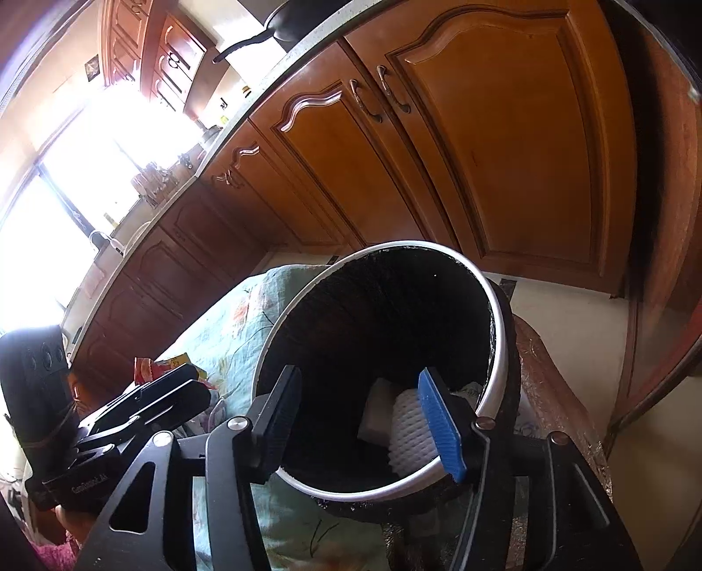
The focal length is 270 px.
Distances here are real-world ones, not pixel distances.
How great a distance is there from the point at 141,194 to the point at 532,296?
7.353 ft

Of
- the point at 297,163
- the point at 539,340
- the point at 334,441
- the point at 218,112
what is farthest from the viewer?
the point at 218,112

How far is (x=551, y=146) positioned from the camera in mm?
325

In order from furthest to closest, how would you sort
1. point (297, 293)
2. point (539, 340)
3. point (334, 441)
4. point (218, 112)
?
point (218, 112) → point (539, 340) → point (297, 293) → point (334, 441)

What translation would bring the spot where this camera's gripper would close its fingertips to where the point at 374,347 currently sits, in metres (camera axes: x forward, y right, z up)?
(0.156, 0.017, -0.012)

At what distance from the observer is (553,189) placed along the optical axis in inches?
15.46

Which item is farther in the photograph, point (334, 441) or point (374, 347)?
point (374, 347)

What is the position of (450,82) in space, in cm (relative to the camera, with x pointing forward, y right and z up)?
(33.4, 16.3, 37.9)

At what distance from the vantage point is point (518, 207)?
0.48 m

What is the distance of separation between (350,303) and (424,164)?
43.3 centimetres

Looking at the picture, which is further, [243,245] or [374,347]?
[243,245]

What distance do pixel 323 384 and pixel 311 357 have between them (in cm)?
2.9

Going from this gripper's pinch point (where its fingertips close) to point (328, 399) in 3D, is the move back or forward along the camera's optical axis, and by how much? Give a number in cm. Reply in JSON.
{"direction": "forward", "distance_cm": 12.4}

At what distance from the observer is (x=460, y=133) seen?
1.378 feet

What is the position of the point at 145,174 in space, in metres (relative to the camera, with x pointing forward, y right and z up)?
(1.301, -1.477, 0.884)

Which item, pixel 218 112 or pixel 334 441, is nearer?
pixel 334 441

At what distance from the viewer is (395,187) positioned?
651 millimetres

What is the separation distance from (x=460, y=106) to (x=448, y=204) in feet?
0.84

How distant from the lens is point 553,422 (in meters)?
0.28

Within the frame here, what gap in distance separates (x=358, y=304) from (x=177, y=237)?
1.55 metres

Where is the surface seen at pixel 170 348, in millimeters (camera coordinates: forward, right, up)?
(508, -428, -109)

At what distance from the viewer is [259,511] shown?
0.16 meters

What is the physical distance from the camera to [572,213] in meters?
0.40

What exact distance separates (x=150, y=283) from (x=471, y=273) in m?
1.72

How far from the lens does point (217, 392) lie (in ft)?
0.94

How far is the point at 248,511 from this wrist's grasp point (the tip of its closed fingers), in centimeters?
8.9

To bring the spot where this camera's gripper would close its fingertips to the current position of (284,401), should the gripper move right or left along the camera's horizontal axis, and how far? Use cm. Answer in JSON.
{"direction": "left", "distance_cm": 2.8}
